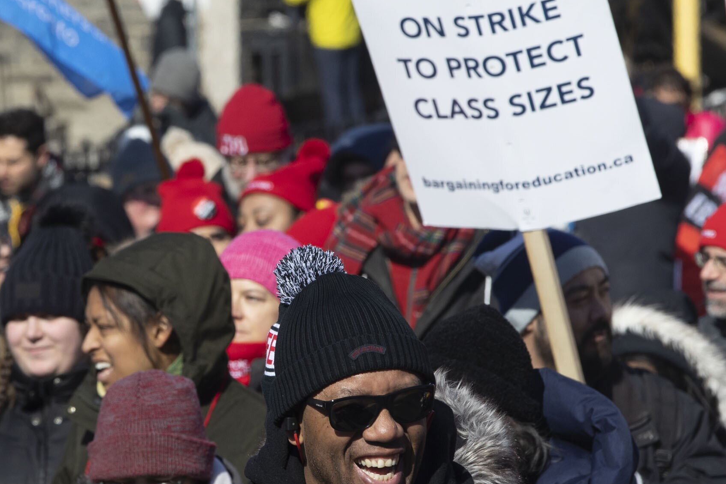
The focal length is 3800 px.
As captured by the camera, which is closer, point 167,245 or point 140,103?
point 167,245

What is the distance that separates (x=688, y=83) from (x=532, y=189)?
48.3ft

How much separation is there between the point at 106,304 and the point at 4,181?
25.9 feet

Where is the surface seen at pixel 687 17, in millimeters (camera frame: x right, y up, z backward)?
(3330, 2299, -39124)

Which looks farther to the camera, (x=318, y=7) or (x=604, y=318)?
(x=318, y=7)

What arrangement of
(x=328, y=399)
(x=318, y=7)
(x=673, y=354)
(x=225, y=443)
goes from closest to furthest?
(x=328, y=399)
(x=225, y=443)
(x=673, y=354)
(x=318, y=7)

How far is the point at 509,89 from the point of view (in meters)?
10.9

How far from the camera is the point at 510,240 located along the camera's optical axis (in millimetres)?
12632

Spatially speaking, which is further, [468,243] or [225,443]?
[468,243]

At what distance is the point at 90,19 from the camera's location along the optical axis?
5108 centimetres

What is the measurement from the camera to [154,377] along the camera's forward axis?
8688 millimetres

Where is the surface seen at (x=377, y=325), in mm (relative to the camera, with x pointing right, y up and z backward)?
(25, -147, -6733)

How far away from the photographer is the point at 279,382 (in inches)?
271

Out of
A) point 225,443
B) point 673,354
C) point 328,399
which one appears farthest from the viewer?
point 673,354

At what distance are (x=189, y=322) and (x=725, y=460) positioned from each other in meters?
1.62

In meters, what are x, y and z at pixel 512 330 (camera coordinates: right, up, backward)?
(0.34, -0.20, -8.64)

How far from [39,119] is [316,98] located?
1773 centimetres

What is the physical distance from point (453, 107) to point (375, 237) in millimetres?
1567

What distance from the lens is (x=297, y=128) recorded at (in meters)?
31.7

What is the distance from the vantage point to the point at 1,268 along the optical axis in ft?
44.4

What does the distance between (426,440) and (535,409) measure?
1645 mm

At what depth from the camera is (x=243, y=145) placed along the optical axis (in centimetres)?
1878

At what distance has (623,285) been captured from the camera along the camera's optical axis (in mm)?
15553
